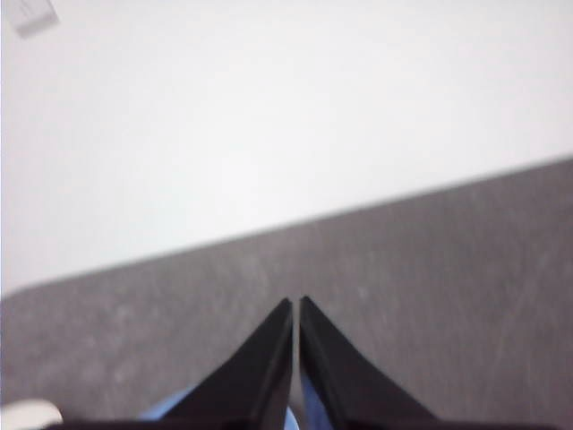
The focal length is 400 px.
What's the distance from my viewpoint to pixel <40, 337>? Around 68.0 cm.
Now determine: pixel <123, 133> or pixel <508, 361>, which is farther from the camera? Pixel <123, 133>.
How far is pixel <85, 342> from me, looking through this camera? Around 61.7 cm.
